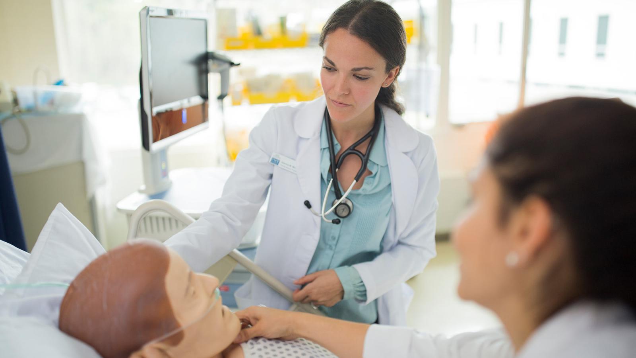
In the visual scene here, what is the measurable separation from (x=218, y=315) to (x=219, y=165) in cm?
234

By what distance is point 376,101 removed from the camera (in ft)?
5.31

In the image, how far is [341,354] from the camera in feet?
3.74

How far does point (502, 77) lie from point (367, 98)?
2790 mm

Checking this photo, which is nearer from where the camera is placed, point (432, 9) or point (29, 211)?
point (29, 211)

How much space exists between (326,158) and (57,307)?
0.86 meters

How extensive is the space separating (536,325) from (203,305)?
569mm

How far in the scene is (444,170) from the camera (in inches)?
147

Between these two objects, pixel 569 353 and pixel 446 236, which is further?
pixel 446 236

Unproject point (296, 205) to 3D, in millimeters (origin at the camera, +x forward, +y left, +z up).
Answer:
(1472, 67, -81)

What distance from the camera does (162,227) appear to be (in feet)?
5.81

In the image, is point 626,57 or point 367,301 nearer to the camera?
point 367,301

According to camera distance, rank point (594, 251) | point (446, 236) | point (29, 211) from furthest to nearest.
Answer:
point (446, 236) → point (29, 211) → point (594, 251)

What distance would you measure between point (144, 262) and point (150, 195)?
135cm

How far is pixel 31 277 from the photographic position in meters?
0.92

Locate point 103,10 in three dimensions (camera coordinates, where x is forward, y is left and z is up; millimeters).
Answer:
(3086, 1380, 1088)

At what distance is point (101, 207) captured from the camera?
274 cm

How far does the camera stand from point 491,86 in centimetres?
388

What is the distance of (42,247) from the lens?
0.99 meters

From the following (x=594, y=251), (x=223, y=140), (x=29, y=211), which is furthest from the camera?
(x=223, y=140)

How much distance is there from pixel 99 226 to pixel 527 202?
250 centimetres

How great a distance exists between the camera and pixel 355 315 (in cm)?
152

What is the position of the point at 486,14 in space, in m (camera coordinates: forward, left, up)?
(3.71, -1.31, 1.27)
